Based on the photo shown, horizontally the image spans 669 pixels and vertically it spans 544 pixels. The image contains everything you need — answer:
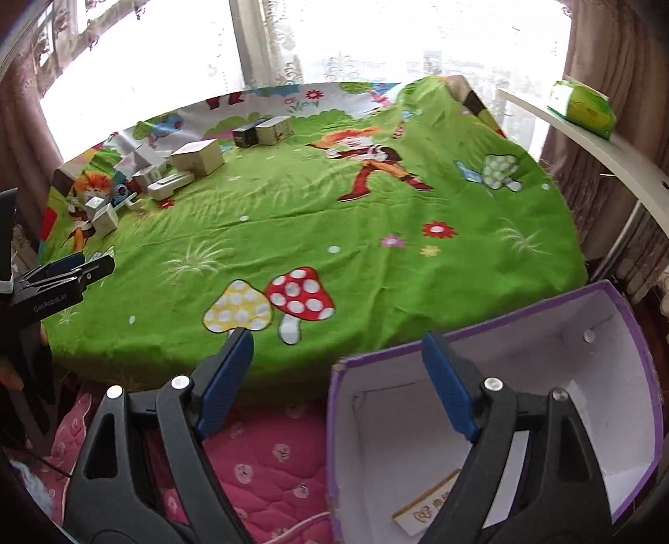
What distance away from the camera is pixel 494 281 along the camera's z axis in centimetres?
19.1

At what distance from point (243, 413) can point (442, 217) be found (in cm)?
27.9

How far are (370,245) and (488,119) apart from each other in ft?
0.882

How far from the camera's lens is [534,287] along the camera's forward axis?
179 millimetres

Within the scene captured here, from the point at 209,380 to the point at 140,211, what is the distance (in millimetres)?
441

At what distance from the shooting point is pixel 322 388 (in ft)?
0.625

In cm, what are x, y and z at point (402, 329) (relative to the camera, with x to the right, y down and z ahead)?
(4.5, 4.9, 17.5)

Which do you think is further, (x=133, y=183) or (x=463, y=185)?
(x=133, y=183)

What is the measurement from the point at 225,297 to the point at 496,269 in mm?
246

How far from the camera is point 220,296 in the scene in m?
0.215

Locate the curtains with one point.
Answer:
[619,55]

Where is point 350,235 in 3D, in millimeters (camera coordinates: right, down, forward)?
(12, -24, 250)

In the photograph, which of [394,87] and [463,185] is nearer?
[463,185]

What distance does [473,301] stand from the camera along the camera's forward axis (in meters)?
0.182

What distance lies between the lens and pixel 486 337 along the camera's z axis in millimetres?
173

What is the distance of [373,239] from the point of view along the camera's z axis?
9.55 inches

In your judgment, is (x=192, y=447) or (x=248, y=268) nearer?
(x=192, y=447)

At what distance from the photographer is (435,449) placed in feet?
0.534
